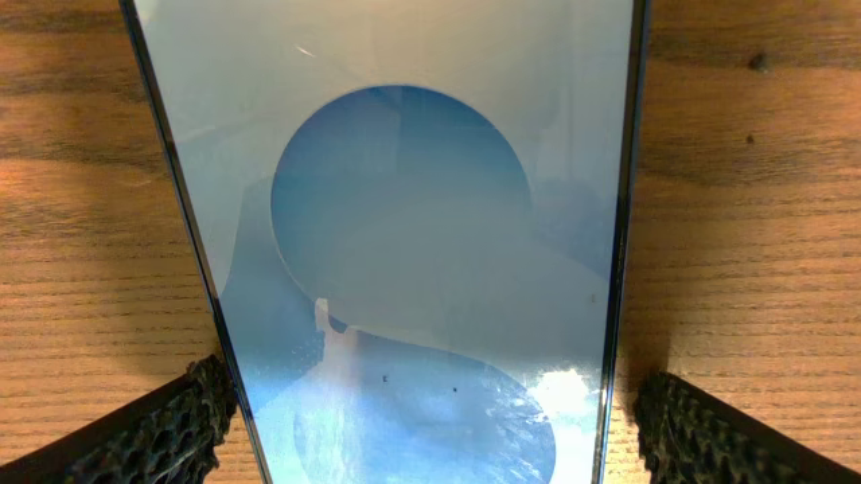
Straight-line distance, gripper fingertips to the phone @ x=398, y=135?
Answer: roughly 0.06 m
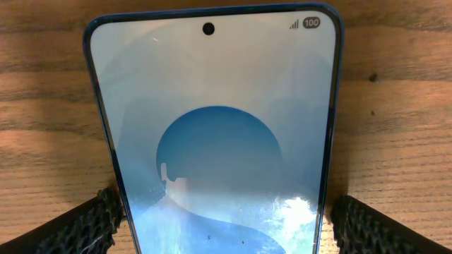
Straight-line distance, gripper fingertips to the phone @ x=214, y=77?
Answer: roughly 0.05 m
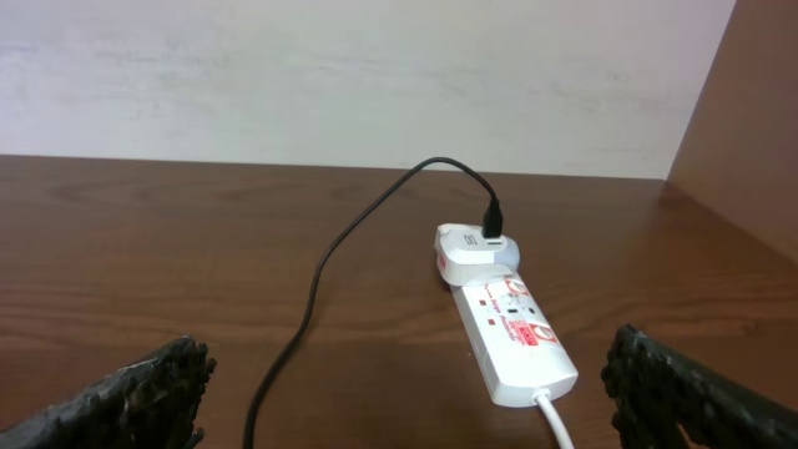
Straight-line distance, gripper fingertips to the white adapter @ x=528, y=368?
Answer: roughly 0.22 m
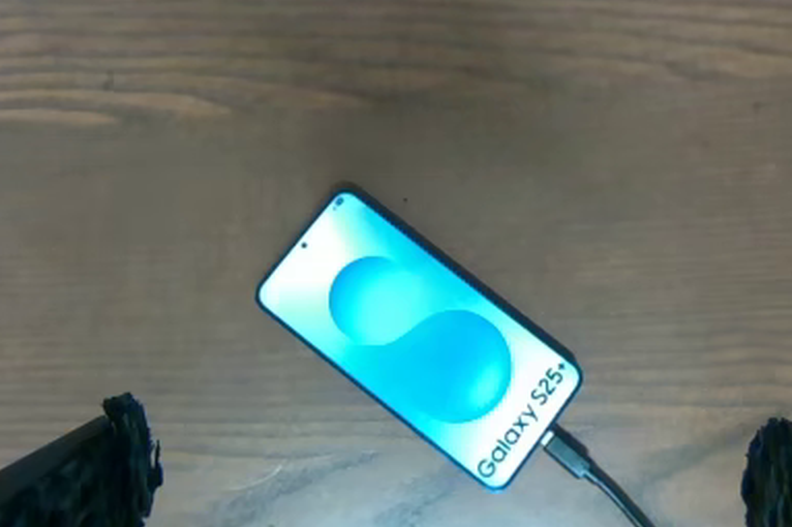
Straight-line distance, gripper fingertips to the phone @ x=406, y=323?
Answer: roughly 0.24 m
